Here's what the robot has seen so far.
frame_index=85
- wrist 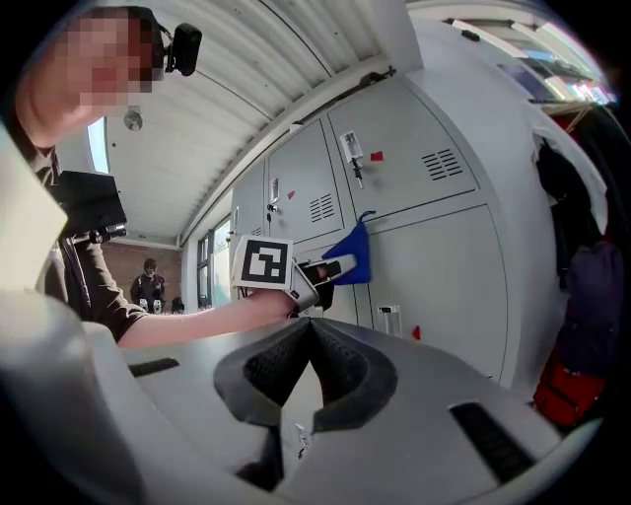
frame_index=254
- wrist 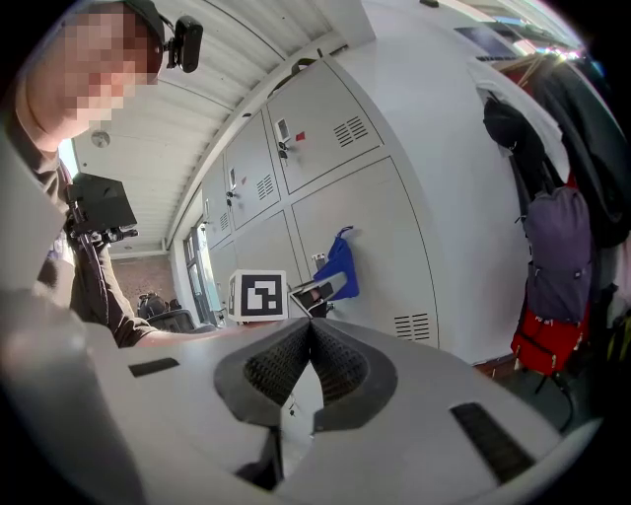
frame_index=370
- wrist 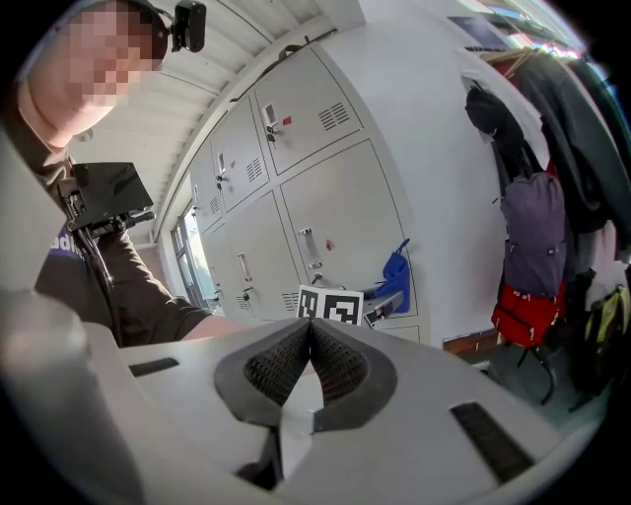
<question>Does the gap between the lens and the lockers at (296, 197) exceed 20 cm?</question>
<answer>yes</answer>
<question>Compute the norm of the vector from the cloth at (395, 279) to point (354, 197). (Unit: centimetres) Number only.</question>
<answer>19.5</answer>
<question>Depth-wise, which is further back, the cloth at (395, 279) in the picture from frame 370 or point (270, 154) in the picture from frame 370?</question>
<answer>point (270, 154) in the picture from frame 370</answer>
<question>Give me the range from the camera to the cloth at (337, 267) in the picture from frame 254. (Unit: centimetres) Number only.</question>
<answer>27.1</answer>
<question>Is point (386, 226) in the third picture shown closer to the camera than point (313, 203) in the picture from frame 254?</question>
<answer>yes</answer>
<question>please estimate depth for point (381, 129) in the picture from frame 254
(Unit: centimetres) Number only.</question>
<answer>25.1</answer>
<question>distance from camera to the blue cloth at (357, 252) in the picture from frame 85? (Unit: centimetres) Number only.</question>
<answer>26.3</answer>
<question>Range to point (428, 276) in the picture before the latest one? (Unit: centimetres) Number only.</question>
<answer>23.7</answer>
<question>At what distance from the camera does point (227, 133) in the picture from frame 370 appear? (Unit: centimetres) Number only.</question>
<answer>47.4</answer>
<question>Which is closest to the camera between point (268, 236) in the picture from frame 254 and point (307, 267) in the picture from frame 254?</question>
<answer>point (307, 267) in the picture from frame 254</answer>
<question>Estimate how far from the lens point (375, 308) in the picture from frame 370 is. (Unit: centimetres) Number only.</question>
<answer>21.8</answer>
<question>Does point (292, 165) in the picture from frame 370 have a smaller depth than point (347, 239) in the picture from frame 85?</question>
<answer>no</answer>
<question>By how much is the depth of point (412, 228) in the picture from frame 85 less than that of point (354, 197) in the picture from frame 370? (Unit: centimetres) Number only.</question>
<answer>6.9</answer>
